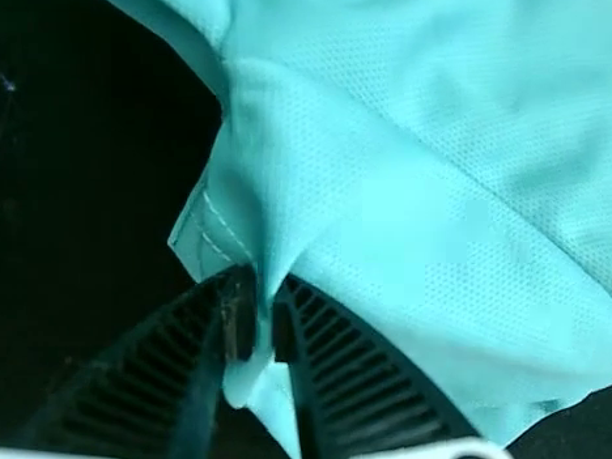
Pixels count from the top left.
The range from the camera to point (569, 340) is 0.151 m.
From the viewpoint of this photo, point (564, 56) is 0.155 m away.
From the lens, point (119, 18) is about 0.156 m away.
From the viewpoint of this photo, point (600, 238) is 0.154 m away.
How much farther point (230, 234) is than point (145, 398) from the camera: 0.046 m.
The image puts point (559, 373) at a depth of 0.155 m.
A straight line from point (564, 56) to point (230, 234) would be 0.097 m long.
